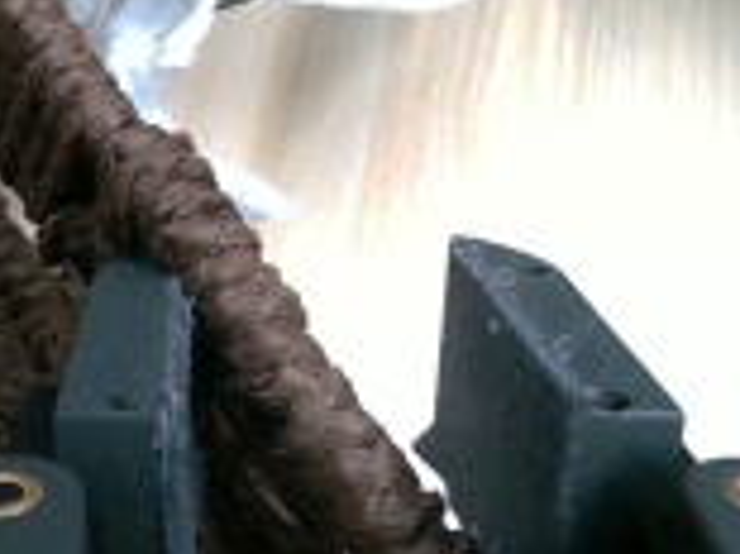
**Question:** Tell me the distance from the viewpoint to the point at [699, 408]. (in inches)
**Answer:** about 9.7 in

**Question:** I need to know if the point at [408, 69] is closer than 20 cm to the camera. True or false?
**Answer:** false

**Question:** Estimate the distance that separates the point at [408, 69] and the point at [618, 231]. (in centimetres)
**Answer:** about 6.5 cm

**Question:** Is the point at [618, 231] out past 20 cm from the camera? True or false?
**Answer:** true

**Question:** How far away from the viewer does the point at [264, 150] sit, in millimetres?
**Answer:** about 242 mm

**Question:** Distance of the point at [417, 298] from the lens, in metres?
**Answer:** about 0.237 m

